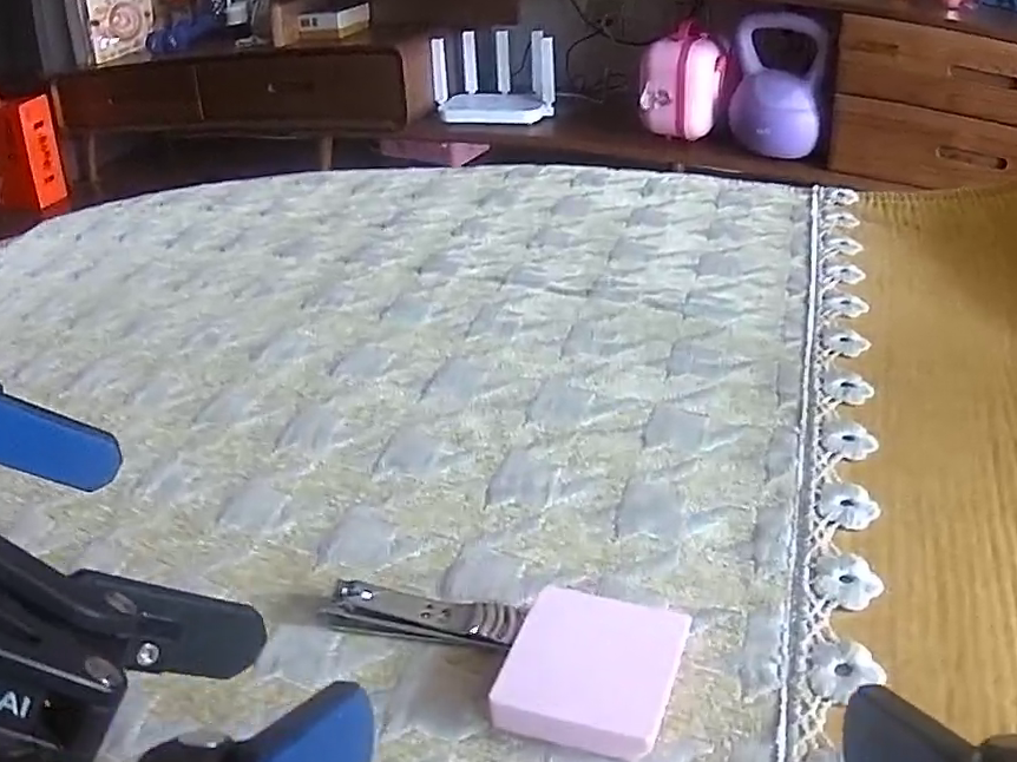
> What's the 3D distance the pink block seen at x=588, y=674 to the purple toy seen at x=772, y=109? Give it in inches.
55.9 inches
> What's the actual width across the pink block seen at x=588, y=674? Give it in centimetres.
4.2 centimetres
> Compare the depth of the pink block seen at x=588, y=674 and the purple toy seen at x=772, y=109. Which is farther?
the purple toy
